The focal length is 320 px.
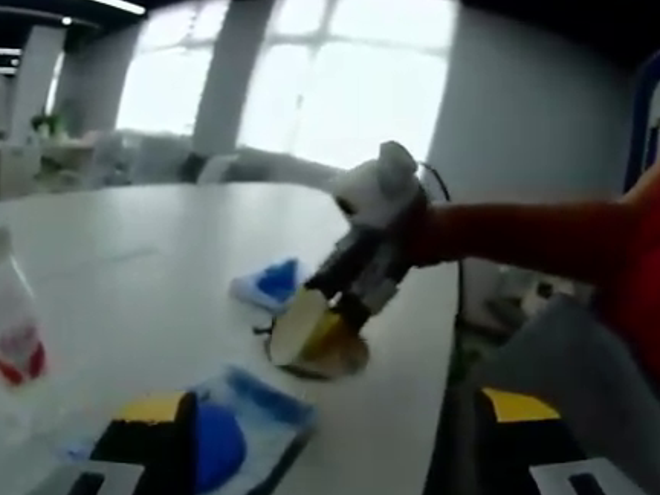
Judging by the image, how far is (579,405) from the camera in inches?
7.35

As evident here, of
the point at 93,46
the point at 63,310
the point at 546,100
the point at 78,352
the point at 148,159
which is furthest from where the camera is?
the point at 93,46

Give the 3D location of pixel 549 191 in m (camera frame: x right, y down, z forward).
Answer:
(1.624, -0.430, 1.988)

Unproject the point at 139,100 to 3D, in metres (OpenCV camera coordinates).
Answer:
(-2.460, -1.929, 3.362)

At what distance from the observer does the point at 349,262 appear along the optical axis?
1.097 ft

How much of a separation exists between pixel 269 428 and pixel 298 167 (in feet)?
8.699

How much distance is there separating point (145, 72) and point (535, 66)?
429.5 cm

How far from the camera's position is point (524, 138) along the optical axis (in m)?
1.997

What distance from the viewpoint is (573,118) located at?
1800 mm

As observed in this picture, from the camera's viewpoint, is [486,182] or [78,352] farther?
[486,182]

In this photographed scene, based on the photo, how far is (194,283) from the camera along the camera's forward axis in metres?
0.505

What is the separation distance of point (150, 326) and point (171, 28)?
14.140 feet

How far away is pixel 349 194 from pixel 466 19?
270.1 centimetres

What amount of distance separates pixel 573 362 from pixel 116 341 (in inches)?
18.94

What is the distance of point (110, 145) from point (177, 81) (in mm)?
1402

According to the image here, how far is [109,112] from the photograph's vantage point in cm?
358.9

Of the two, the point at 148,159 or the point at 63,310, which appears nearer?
the point at 63,310

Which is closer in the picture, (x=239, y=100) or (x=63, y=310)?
(x=63, y=310)

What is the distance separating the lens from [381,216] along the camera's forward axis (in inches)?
10.82

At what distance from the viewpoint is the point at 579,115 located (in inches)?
69.79

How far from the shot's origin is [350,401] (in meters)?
0.328

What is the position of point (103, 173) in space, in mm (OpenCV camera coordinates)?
(-1909, -641, 2194)

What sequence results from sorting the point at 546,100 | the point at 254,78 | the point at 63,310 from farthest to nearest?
the point at 254,78 → the point at 546,100 → the point at 63,310
